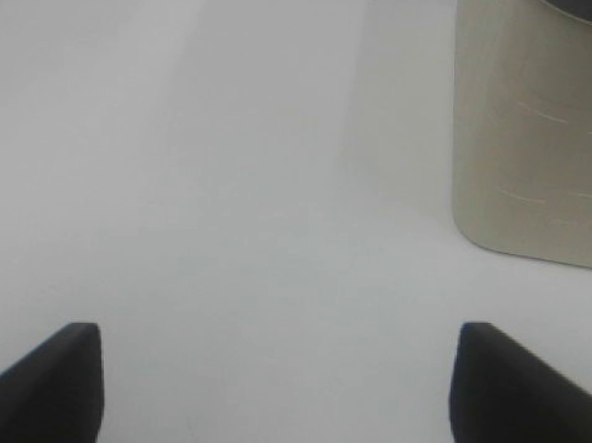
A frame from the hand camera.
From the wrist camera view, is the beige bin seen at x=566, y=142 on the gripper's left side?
no
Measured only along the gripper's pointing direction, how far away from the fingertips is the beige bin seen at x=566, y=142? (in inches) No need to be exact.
9in
